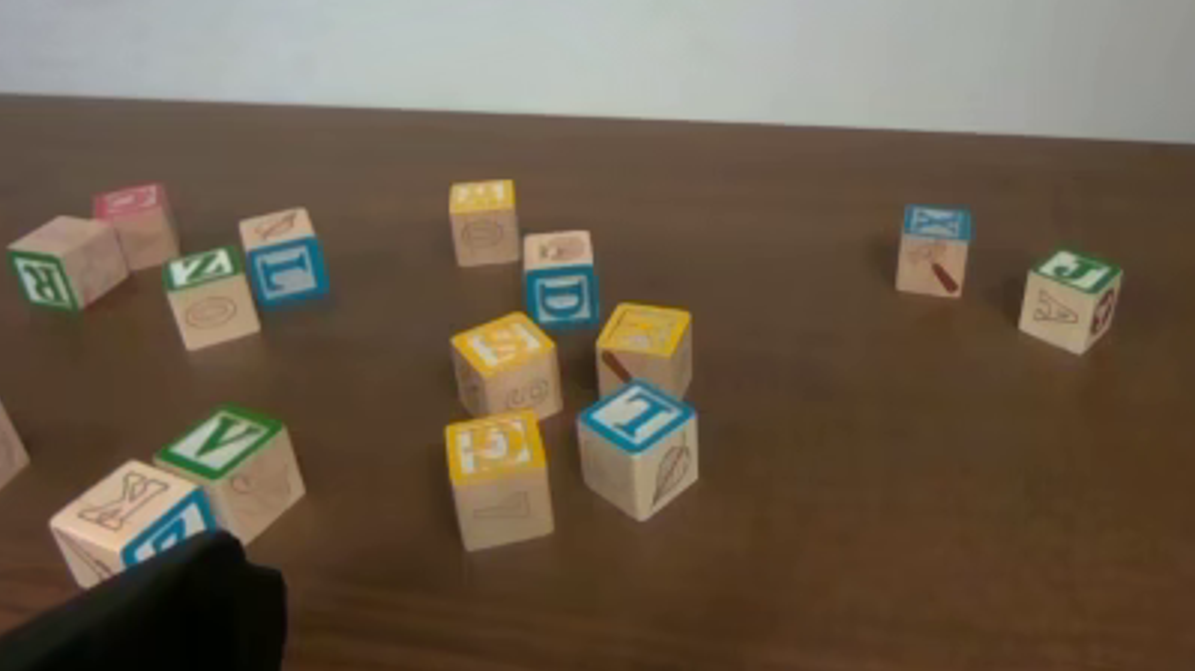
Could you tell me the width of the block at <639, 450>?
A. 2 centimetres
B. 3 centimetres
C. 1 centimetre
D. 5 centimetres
D. 5 centimetres
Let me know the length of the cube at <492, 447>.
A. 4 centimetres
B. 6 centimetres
A. 4 centimetres
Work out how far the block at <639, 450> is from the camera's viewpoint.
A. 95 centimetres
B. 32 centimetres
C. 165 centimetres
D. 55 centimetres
B. 32 centimetres
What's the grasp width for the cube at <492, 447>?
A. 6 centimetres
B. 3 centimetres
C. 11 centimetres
B. 3 centimetres
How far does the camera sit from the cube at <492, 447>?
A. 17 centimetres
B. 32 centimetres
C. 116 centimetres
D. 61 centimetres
B. 32 centimetres
